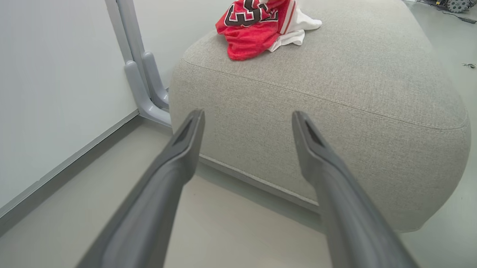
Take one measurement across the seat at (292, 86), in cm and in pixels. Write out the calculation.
True size ≈ 50.5 cm
Edge pixels: (182, 57), (471, 134)
Size in pixels = sqrt((471 - 182)^2 + (134 - 57)^2) = 299 px
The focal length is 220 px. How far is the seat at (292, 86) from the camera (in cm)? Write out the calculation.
Depth = focal length * true size / size in pixels = 220 * 50.5 / 299 = 37.2 cm
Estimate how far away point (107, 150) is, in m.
0.652
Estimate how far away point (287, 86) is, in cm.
36.6
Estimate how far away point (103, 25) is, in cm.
53.1
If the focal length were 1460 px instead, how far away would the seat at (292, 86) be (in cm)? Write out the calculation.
Depth = focal length * true size / size in pixels = 1460 * 50.5 / 299 = 246.6 cm
